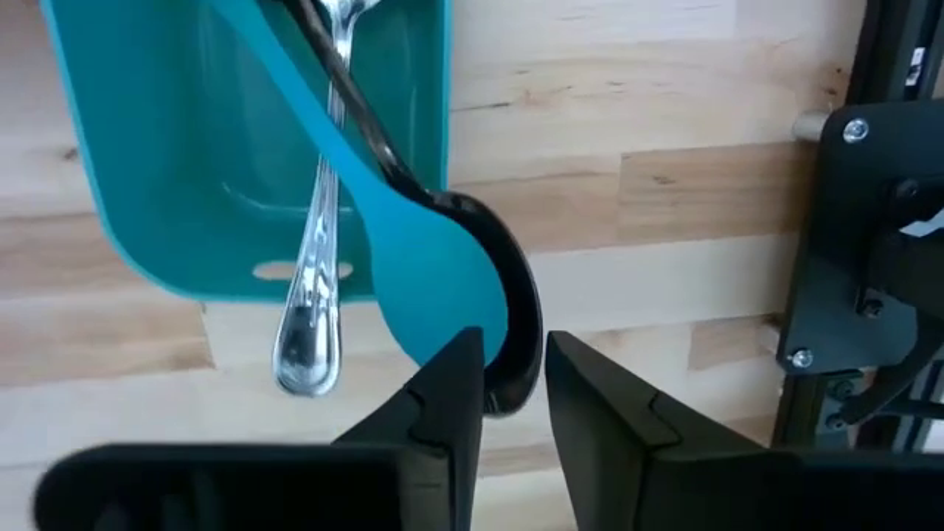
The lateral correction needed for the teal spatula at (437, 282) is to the left.
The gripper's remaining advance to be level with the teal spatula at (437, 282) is 32 millimeters.
